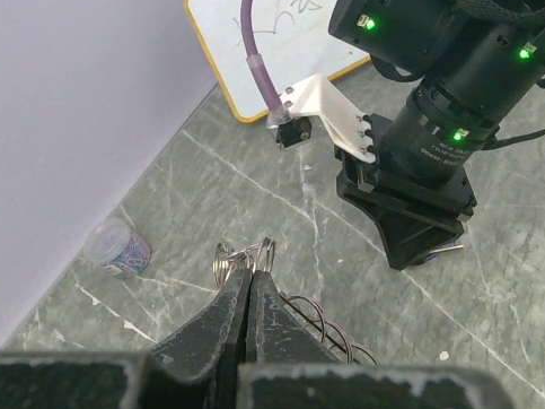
distance from the spot at pixel <263, 16> to the spot at pixel <424, 135> in metres? A rough figure will do. Answer: The distance separating the spot at pixel <263, 16> and the spot at pixel <424, 135> is roughly 0.39 m.
The spot at pixel <104, 2> vs the spot at pixel <176, 137>: is the first one farther from the camera? Return a boolean. Answer: false
How far does the spot at pixel <236, 129> lie from the point of view of this shot in metres? A rough figure will do. Answer: The distance between the lens and the spot at pixel <236, 129> is 0.64 m.
Is the separation between the spot at pixel <29, 259> and the camera under 0.8 m? Return a boolean. Answer: true
For this image, is the spot at pixel <263, 16> less than 1 m away from the camera? Return a boolean. Answer: true
Compute the depth of the spot at pixel <43, 157> in camera coordinates. Measure in metres. A rough figure will do. Answer: Relative to the camera, the spot at pixel <43, 157> sits at a depth of 0.58 m.
So how far away from us is the spot at pixel <424, 135> in this picture in metres? A rough figure will do. Answer: Relative to the camera, the spot at pixel <424, 135> sits at a depth of 0.28 m.
How much distance lies between the spot at pixel <43, 157> and the spot at pixel <29, 259>, point to point in metres? A rough figure will do. Answer: The distance separating the spot at pixel <43, 157> and the spot at pixel <29, 259> is roughly 0.14 m.
